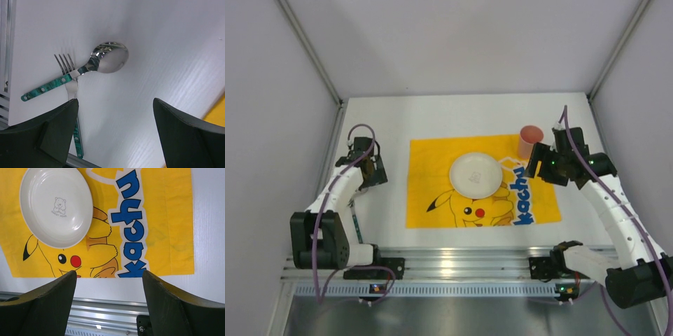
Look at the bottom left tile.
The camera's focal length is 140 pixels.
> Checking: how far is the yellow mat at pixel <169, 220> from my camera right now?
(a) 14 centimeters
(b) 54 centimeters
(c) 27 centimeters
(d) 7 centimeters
(c)
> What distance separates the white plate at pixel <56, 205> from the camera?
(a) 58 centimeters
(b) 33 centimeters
(b)
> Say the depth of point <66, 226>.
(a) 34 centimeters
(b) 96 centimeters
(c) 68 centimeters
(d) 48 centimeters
(a)
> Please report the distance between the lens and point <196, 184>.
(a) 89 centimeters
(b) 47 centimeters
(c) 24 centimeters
(c)
